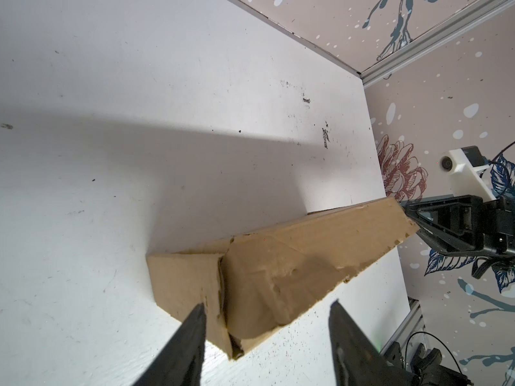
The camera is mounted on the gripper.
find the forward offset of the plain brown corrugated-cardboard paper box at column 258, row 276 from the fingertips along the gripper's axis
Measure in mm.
about 22 mm

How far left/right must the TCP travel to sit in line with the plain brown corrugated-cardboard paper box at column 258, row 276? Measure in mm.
3 mm left

